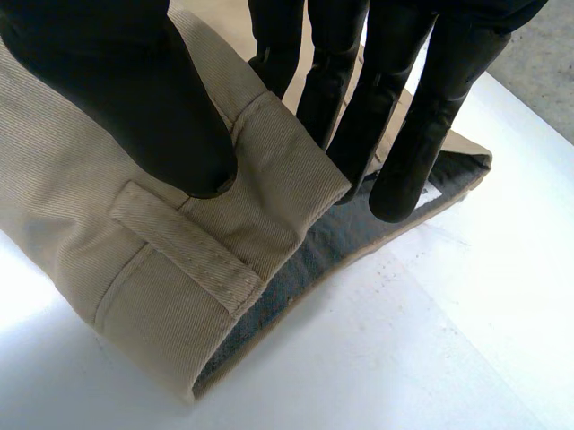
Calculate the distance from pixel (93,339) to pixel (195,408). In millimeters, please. ~44 mm
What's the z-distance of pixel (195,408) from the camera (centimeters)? ~12.5 cm
